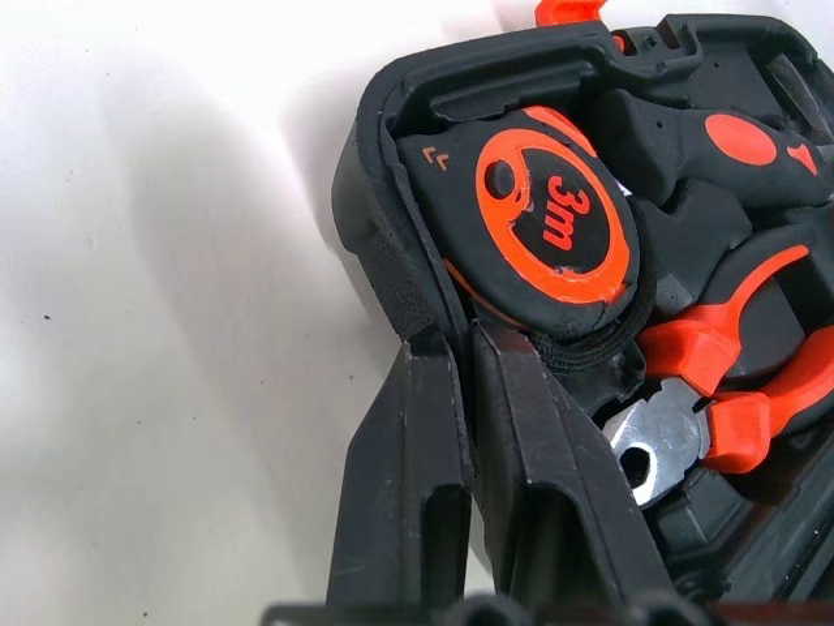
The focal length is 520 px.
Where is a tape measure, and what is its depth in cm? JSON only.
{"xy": [525, 211], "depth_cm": 11.0}
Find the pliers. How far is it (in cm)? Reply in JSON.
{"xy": [687, 423], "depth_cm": 12.2}
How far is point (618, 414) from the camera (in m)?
0.118
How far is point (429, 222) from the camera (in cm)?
10.5
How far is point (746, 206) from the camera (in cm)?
15.8
